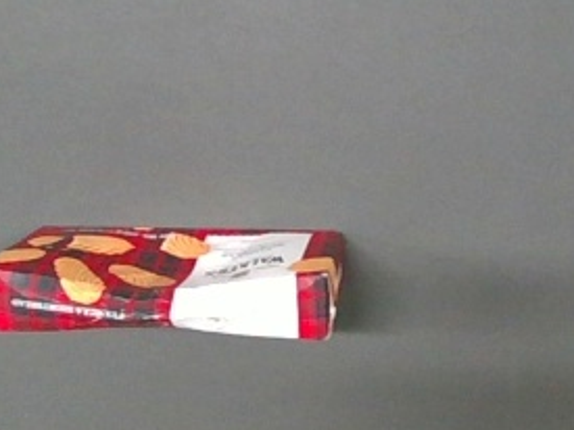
What is the direct line distance between point 408,78 and point 216,67 (centimeters)? Tell me briefly. -> Around 12.8 centimeters, point to point.
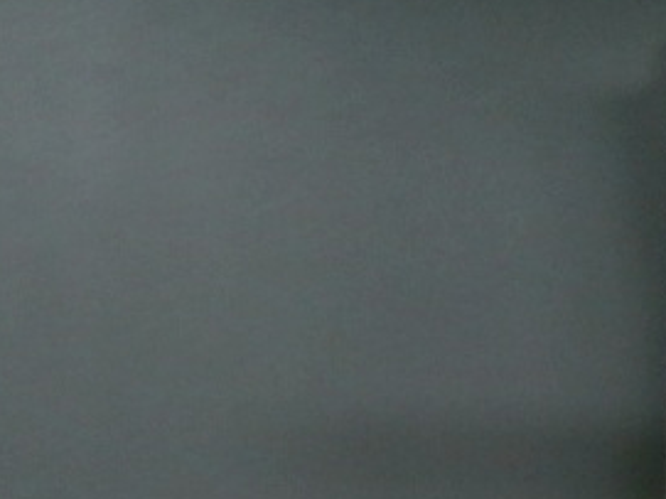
What is the direct line distance between point 527,485 and point 308,11 (centimeters)? Tell me briefly. -> Around 24.4 centimeters, point to point.
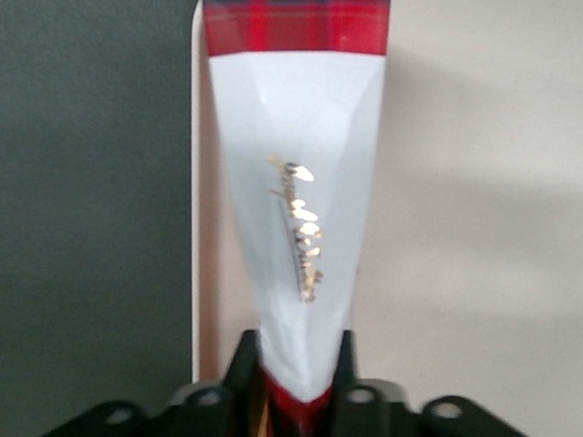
What is the direct line distance between point 294,209 and point 315,259 (centimeters)? Tell me briefly. -> Around 1.2 centimeters, point to point.
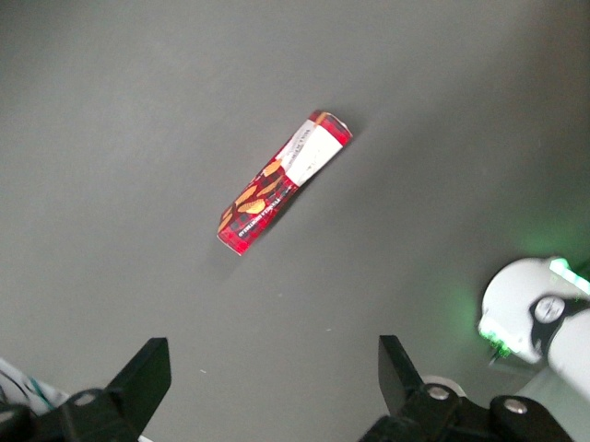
What is the direct line distance between point 191,416 and point 542,30 (centimeters)? Tell me briefly. -> Around 86.3 centimeters, point to point.
